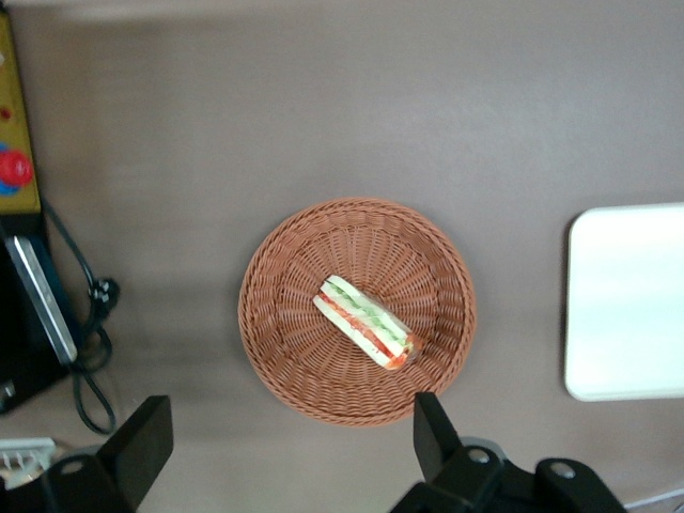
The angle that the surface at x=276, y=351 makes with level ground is 57 deg.
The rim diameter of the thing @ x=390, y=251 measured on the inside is 11 inches.
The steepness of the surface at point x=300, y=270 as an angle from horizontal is 4 deg.
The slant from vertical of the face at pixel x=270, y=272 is 32 deg.
